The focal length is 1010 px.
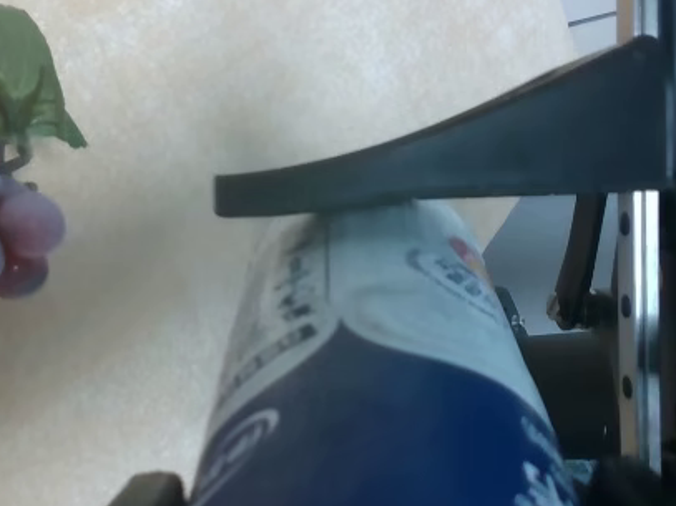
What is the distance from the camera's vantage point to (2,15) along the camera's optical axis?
11.46 inches

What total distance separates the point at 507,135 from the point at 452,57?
1.550 feet

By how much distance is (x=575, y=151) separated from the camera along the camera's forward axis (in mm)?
161

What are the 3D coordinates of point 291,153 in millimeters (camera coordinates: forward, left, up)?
(491, 23, 48)

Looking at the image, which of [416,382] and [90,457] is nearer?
[416,382]

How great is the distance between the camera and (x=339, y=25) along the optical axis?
20.87 inches

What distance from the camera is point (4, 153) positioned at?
0.314m

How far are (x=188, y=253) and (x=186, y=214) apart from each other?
1.6 cm

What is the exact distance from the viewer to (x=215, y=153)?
44.8 centimetres

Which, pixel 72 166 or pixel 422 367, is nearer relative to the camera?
pixel 422 367

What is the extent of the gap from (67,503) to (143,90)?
16.7 cm

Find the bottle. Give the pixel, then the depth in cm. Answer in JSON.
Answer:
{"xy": [384, 433], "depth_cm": 10.0}

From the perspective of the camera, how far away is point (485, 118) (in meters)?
0.158

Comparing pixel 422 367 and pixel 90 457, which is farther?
pixel 90 457

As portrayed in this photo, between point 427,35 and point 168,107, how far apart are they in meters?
0.220

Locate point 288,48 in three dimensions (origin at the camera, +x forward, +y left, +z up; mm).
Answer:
(494, 24, 99)

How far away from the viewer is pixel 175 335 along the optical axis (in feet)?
1.378

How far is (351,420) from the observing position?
0.104 m
